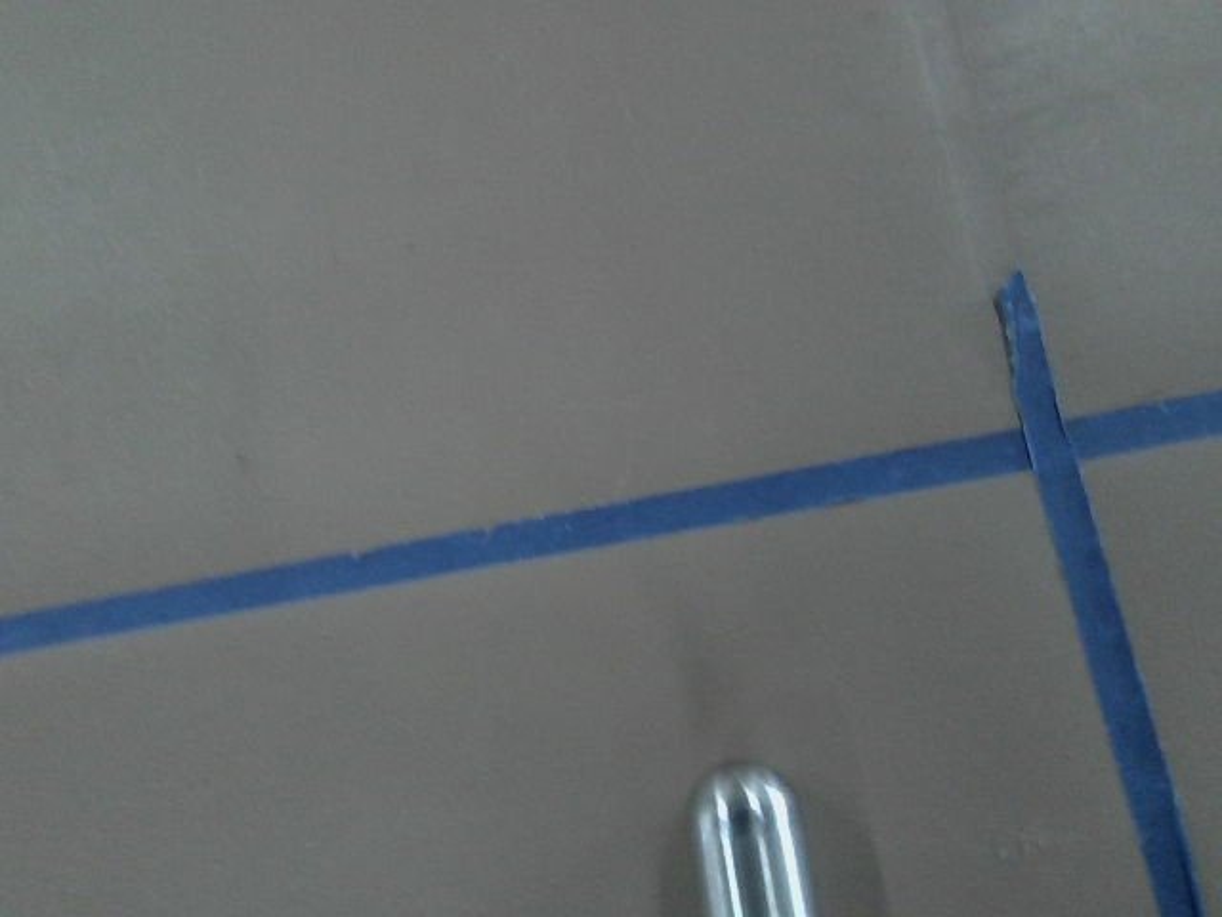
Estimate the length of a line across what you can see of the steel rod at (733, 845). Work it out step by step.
True size ≈ 2.3 cm
Edges: (696, 851), (802, 837)
Size in pixels = sqrt((802 - 696)^2 + (851 - 837)^2) = 107 px
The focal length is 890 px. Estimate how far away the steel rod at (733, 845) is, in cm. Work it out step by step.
Depth = focal length * true size / size in pixels = 890 * 2.3 / 107 = 19.1 cm
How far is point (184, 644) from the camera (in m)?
0.23
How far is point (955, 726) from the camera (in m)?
0.19
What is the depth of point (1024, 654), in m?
0.20
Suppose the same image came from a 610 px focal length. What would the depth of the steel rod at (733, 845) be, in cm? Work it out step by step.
Depth = focal length * true size / size in pixels = 610 * 2.3 / 107 = 13.1 cm
